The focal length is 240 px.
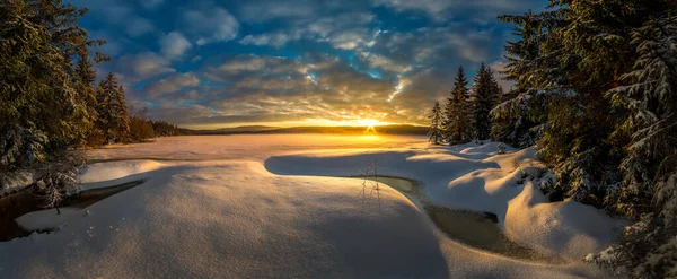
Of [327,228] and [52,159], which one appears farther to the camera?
[52,159]

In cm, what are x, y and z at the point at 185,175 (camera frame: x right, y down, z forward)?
(-699, 165, 1095)

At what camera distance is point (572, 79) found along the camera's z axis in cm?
707

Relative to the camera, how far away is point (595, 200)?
23.3ft

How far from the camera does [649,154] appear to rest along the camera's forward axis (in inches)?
176

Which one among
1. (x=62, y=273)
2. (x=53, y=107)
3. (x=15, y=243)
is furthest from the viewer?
(x=53, y=107)

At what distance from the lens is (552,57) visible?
23.9 feet

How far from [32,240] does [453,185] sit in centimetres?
1491

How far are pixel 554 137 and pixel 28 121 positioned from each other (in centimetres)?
1827

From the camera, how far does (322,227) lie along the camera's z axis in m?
6.64

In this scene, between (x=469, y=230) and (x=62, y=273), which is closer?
(x=62, y=273)

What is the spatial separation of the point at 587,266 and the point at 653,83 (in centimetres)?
416

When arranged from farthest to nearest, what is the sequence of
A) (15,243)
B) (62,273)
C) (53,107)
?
(53,107) → (15,243) → (62,273)

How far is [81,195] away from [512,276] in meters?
17.6

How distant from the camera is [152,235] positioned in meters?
5.99

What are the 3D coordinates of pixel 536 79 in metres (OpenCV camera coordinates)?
(6.05, -1.83, 7.30)

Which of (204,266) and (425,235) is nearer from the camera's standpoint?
(204,266)

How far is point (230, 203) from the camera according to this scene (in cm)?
789

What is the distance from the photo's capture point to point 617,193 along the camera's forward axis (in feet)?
20.6

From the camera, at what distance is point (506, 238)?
747cm

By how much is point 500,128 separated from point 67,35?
104 ft

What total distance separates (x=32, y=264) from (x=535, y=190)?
14286 mm

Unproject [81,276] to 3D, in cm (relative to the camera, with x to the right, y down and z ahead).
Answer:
(-522, 278, 487)
